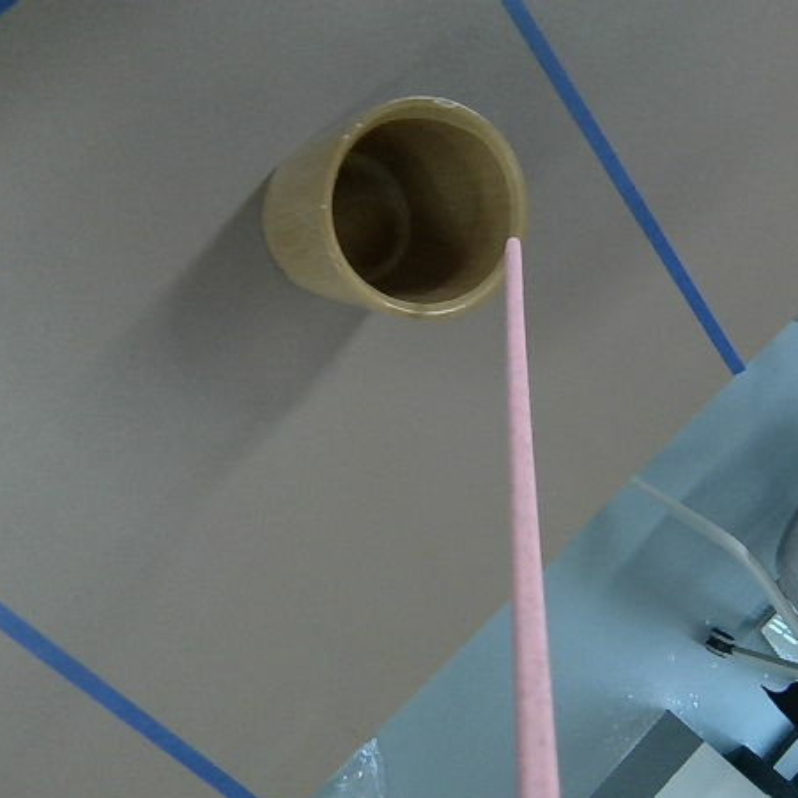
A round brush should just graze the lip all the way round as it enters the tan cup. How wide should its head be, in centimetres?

approx. 8 cm

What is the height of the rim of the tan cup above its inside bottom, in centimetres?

approx. 13 cm

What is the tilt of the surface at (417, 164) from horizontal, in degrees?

approx. 89 degrees

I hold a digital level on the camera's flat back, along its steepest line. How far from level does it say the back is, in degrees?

approx. 20 degrees

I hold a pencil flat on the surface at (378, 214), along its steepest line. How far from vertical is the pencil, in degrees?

approx. 88 degrees

